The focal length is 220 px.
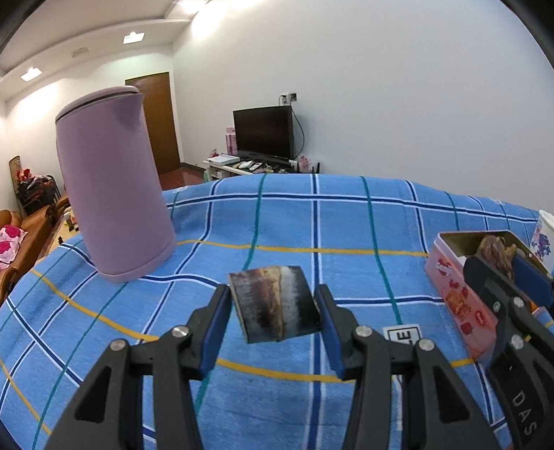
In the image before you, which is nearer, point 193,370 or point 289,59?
point 193,370

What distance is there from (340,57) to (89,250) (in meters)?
1.653

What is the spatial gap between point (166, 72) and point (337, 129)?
3904 mm

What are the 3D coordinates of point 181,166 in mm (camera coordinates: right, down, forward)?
(-1990, -1247, 4145)

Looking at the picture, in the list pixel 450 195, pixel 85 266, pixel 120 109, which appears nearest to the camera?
pixel 120 109

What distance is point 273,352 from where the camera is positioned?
150 millimetres

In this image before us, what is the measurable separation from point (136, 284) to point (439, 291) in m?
0.356

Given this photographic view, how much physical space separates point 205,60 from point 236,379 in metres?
3.393

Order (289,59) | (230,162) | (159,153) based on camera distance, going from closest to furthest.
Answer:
(289,59) → (230,162) → (159,153)

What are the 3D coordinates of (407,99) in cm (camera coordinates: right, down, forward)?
(76.2, -74.5, 95.7)

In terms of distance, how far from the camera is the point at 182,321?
0.174m

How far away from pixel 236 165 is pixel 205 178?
2.724 feet

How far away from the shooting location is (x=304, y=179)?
0.325m

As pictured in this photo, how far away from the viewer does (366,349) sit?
0.065 metres

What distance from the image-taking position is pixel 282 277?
0.096 m

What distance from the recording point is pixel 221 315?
9.1 centimetres

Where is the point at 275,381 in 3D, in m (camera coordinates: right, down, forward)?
(-0.001, 0.112, 0.127)

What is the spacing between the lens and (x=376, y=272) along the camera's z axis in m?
0.226

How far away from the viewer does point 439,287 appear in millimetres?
188

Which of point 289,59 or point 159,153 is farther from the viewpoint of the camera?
point 159,153

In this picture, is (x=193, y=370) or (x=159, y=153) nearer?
(x=193, y=370)

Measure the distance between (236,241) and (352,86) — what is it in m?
1.420

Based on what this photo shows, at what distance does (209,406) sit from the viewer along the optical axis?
10.7cm
